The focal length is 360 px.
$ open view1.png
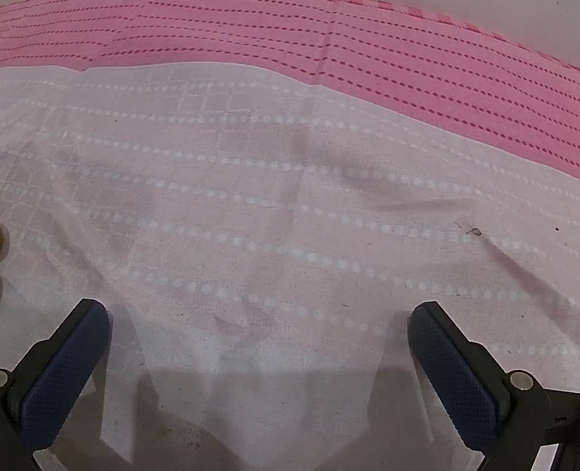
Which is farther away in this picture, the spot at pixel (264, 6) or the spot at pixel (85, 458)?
spot at pixel (264, 6)

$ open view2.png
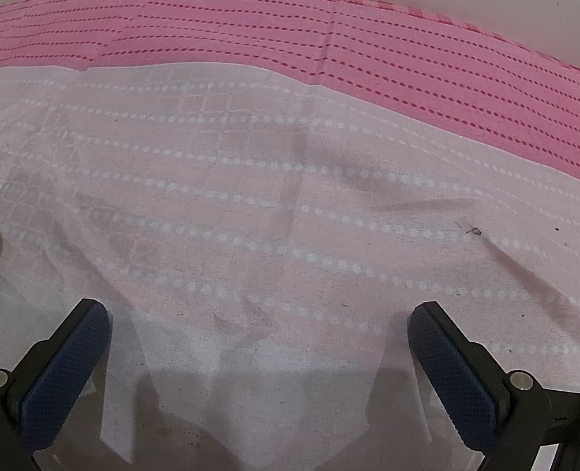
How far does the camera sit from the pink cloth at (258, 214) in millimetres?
133

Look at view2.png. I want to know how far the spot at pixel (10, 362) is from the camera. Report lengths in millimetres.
94

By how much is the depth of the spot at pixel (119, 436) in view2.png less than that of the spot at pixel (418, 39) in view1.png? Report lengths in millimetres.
130

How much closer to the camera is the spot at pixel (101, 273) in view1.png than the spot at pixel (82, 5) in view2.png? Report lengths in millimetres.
115

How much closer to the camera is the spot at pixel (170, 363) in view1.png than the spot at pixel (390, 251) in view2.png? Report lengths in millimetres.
23

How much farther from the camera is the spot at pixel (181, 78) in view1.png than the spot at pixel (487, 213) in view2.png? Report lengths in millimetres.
39

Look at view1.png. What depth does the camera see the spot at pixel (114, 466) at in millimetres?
84

